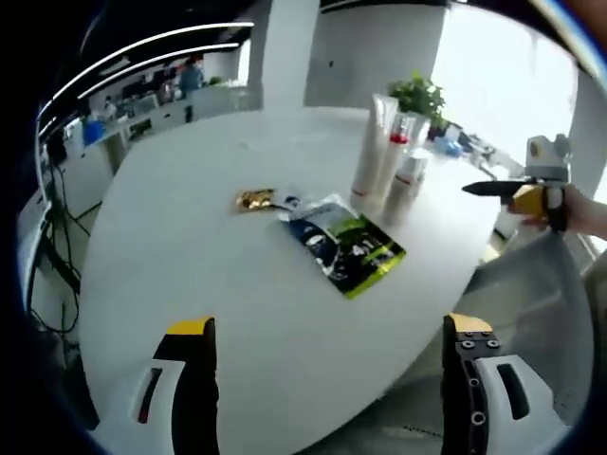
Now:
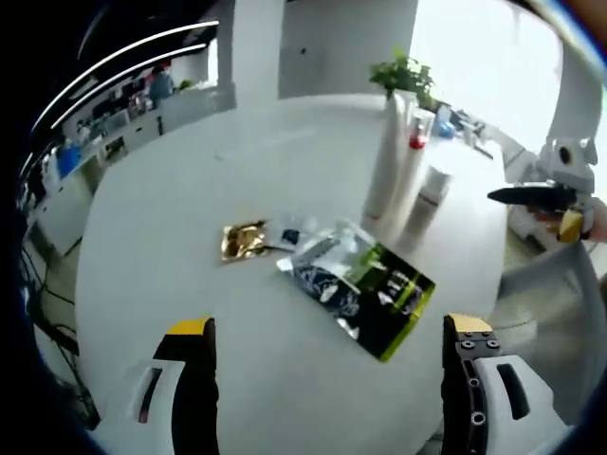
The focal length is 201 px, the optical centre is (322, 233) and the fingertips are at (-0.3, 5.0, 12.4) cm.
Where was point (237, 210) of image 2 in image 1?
[252, 182]
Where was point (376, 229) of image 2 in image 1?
[362, 205]
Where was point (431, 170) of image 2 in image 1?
[407, 157]
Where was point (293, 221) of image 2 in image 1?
[295, 192]
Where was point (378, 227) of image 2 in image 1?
[364, 204]
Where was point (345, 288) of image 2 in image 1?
[327, 238]
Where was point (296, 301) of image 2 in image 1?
[287, 245]
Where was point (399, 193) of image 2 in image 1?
[382, 178]
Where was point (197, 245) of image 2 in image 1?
[214, 201]
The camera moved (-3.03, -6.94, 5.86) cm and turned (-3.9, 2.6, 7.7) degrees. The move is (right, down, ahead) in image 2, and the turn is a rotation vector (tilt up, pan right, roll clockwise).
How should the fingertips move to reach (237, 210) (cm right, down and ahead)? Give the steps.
Same point in image 1: (252, 182)
Lens distortion: too large to triangulate
Depth: about 28.8 cm
Right of the camera: about -13.0 cm
Down from the camera: about -3.4 cm
Offset = (right, down, depth) - fingertips = (-13.0, -3.4, 28.8) - (-0.3, 5.0, 12.4) = (-12.7, -8.4, 16.4) cm
Would the fingertips close on that exact spot? no
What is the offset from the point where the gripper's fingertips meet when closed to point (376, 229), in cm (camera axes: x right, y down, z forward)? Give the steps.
Same point in image 1: (362, 205)
Lens distortion: small
Without the rotation = (362, 205) rotated by (3.9, -2.6, -7.7) degrees = (348, 187)
Disparity in y = 187 - 229 = -42 px
Pixels from centre = 187 - 233 = -46 px
Depth = (focal length * move down - pixels from centre * move ahead) / disparity = (201 * (-6.94) - (-46) * 5.86) / (-42) = (-1394.94 - (-269.56)) / (-42) = -1125.38 / (-42) = 26.8 cm
Right of the camera: about 7.3 cm
Down from the camera: about -0.4 cm
Offset = (right, down, depth) - fingertips = (7.3, -0.4, 26.8) - (-0.3, 5.0, 12.4) = (7.6, -5.4, 14.4) cm
Would the fingertips close on that exact spot? no
